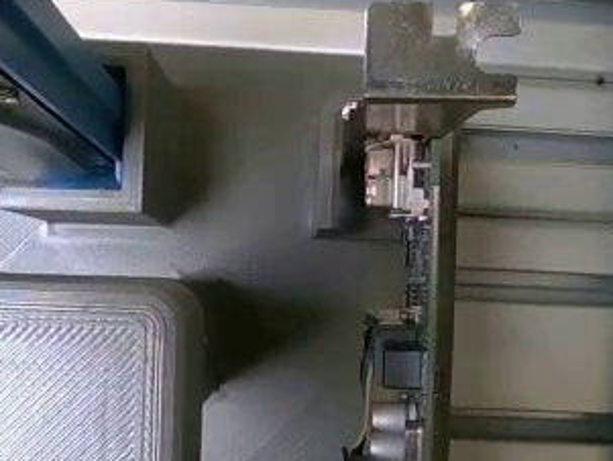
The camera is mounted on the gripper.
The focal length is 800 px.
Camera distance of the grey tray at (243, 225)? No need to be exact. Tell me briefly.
221 millimetres from the camera.
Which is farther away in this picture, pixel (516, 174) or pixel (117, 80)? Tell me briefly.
My answer is pixel (516, 174).
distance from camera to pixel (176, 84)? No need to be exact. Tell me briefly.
It's roughly 224 millimetres from the lens.
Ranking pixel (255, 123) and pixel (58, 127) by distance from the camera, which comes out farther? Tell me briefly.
It's pixel (255, 123).
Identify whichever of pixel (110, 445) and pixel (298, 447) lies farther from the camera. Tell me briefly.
It would be pixel (298, 447).
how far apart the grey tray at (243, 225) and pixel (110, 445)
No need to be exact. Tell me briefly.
Looks like 146 millimetres.
